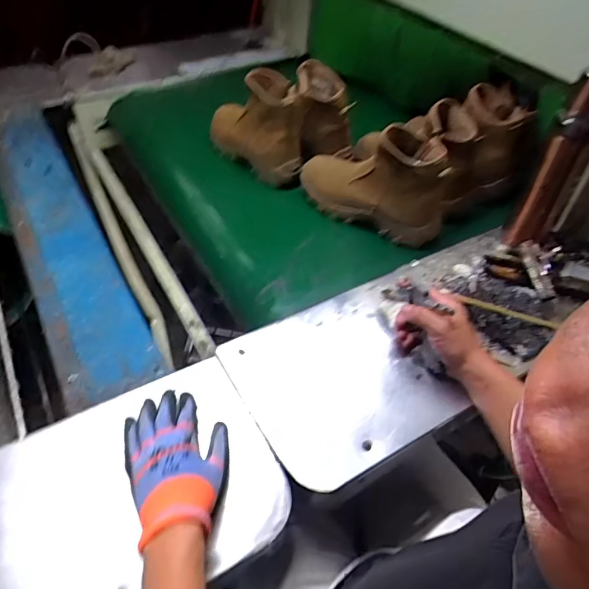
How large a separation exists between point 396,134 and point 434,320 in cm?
31.3

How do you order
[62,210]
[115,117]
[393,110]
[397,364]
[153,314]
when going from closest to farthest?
1. [397,364]
2. [153,314]
3. [62,210]
4. [393,110]
5. [115,117]

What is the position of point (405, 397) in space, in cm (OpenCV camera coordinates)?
(14.1, 13.1, 60.5)

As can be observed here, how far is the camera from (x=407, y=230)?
0.821 meters

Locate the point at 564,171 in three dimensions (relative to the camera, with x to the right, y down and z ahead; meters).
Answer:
(0.386, -0.176, 0.677)

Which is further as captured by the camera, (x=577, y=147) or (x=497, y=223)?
(x=497, y=223)

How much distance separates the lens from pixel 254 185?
37.00 inches

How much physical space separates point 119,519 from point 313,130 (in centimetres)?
68.8

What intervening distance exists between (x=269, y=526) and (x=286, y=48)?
148.9cm

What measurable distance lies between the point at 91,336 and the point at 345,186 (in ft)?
1.572

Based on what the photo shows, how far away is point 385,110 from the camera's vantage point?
107.0cm

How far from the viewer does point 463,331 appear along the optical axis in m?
0.583

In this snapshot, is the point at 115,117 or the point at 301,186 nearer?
the point at 301,186

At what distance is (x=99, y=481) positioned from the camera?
518 mm

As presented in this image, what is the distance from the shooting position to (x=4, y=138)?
105.9cm

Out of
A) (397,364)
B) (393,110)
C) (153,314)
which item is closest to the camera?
(397,364)

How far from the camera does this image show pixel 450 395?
0.604 m

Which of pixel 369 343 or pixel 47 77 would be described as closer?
pixel 369 343

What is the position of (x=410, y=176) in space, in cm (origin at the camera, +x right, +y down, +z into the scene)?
(18.0, -18.3, 73.9)

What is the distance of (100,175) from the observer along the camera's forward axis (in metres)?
1.113

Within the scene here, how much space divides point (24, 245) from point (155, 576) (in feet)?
1.962

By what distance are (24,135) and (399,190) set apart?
826mm

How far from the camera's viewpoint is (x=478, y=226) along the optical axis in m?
0.862
